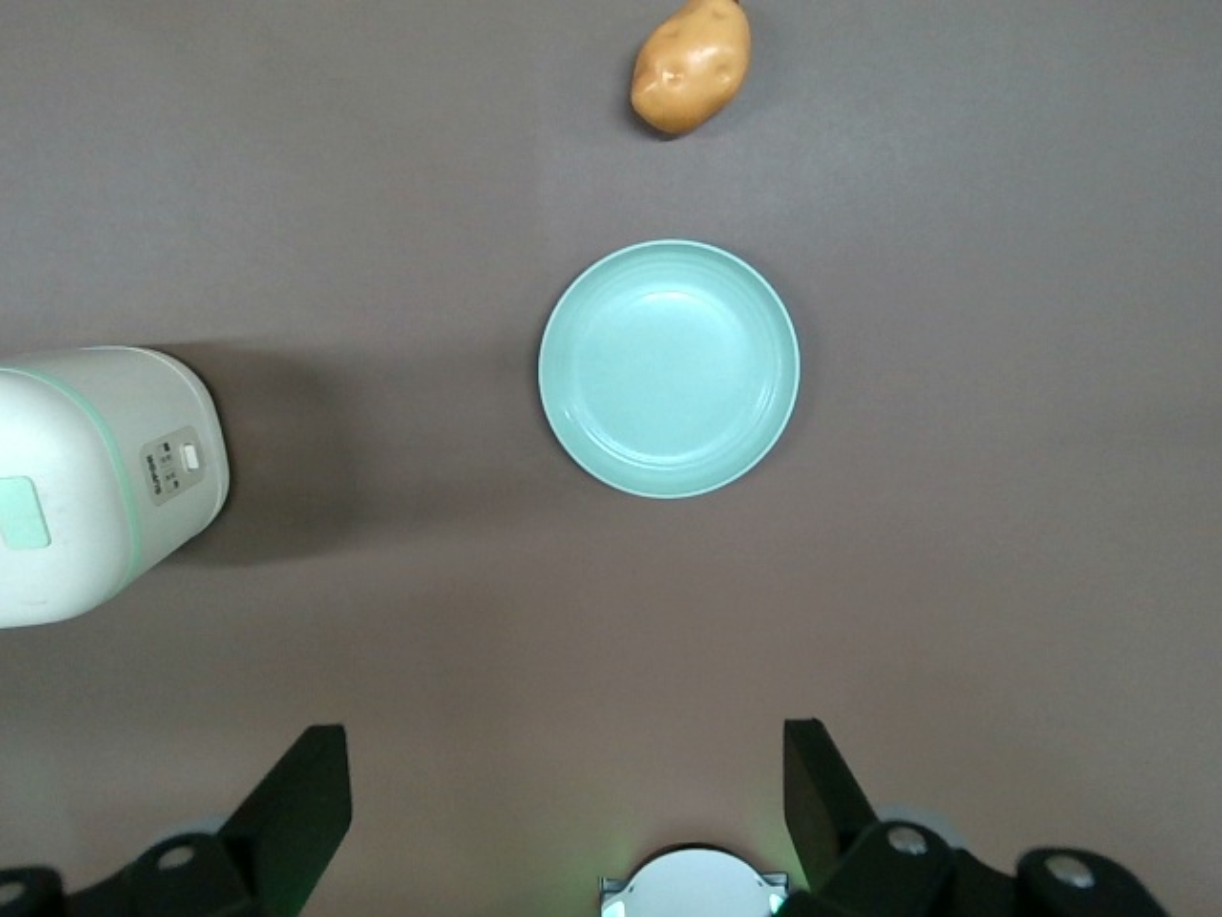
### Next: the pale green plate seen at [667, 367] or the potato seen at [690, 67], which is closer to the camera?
the potato

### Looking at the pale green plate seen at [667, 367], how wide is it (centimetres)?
20.0 centimetres

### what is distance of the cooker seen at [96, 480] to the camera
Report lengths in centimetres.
44.0 centimetres

